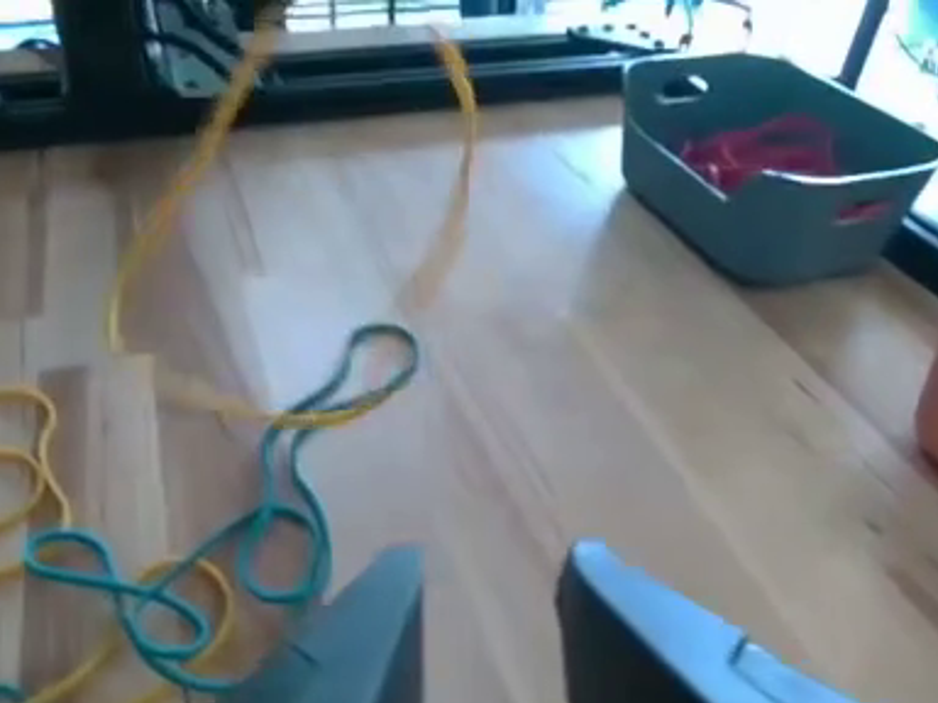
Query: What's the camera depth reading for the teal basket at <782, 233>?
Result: ~35.2 cm
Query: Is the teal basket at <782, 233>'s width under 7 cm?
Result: Nope
